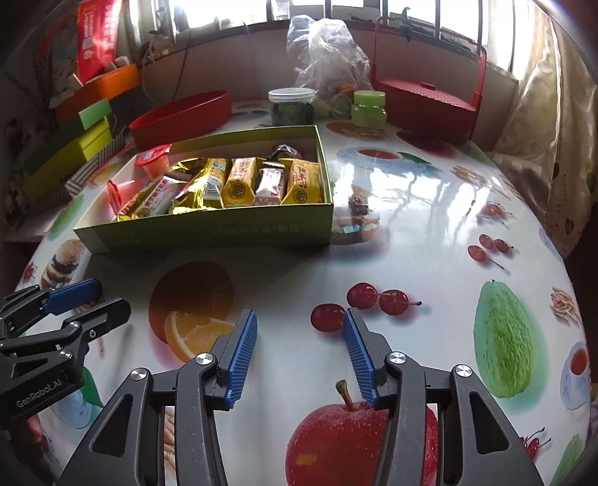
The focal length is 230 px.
Query: Between the spot at pixel (x=212, y=144) and the glossy fruit-print cloth at (x=430, y=209), how far is it? A rough figure will do.
Result: 25 centimetres.
Query: Taking depth into account, what's the distance between the spot at pixel (x=378, y=384) and the spot at pixel (x=323, y=444)? A rough figure will do.
Result: 5 centimetres.
Query: Okay, how far behind the spot at pixel (x=450, y=376) does the glossy fruit-print cloth at (x=430, y=209) sit? A rough figure will do.
Result: 12 centimetres.
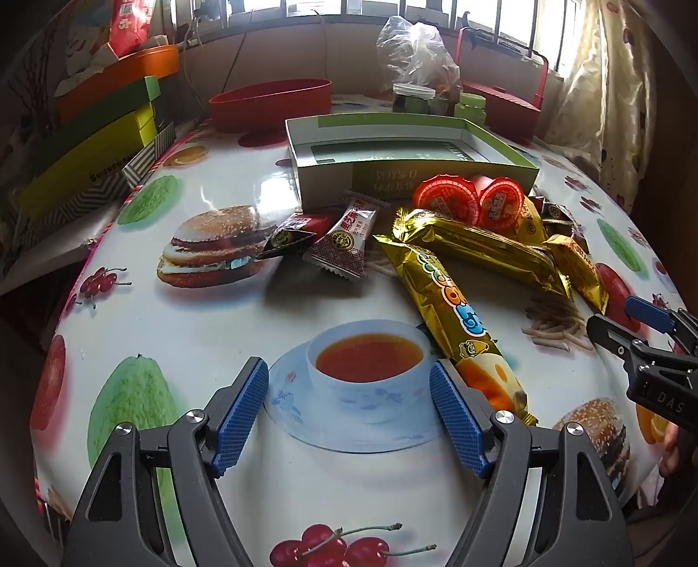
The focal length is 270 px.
Query: Between the spot at pixel (x=442, y=424) and the red bowl at (x=271, y=104), how far is it? A rough figure will do.
Result: 40 centimetres.
Query: Taking depth into account, what's the distance between the white patterned bar at (x=346, y=244) and the red-and-black sachet at (x=296, y=230)? A rough figure will do.
Result: 3 centimetres.
Query: Okay, how far behind the spot at pixel (x=442, y=424) does the white patterned bar at (x=346, y=244) sit? A rough figure will do.
Result: 5 centimetres.
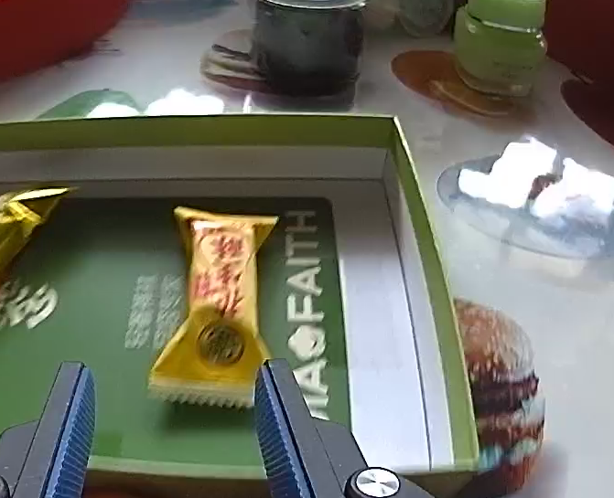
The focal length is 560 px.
Query: Between the spot at pixel (x=244, y=343) and the dark jar at (x=305, y=21), how far is it? A rough figure will do.
Result: 19 centimetres.
Query: Taking depth into account, what's the distance between the spot at pixel (x=401, y=439) and the shallow green-and-white box tray at (x=433, y=249)? A rough figure will do.
Result: 6 centimetres.
Query: Okay, how far behind the spot at pixel (x=96, y=263) does the dark jar at (x=305, y=21) sit? A rough figure will do.
Result: 7 centimetres.
